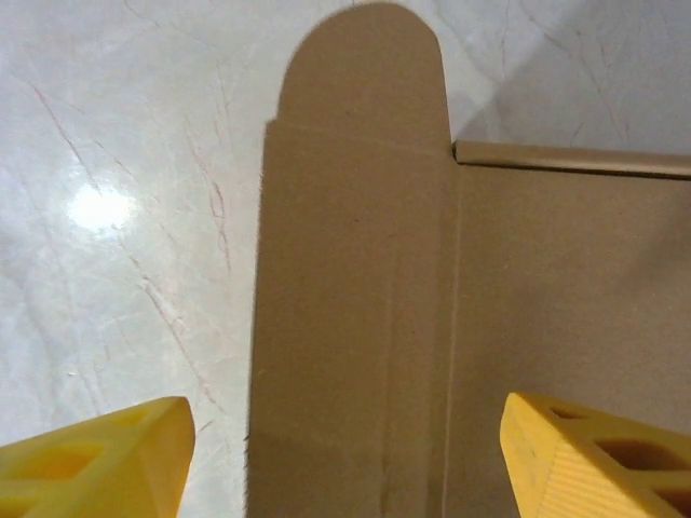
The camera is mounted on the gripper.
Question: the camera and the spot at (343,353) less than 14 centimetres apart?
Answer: yes

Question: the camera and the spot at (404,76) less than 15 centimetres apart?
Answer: yes

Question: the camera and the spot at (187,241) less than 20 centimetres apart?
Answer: yes

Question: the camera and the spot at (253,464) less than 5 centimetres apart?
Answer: no

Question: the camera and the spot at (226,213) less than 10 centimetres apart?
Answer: no

